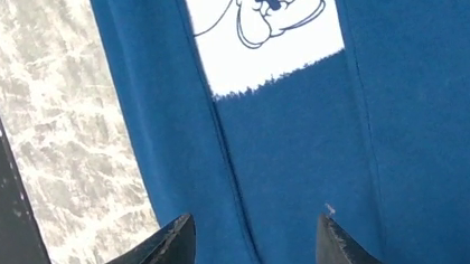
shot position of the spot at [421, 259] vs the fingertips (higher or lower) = lower
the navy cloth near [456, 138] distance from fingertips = 11 cm
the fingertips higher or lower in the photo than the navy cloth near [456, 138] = lower
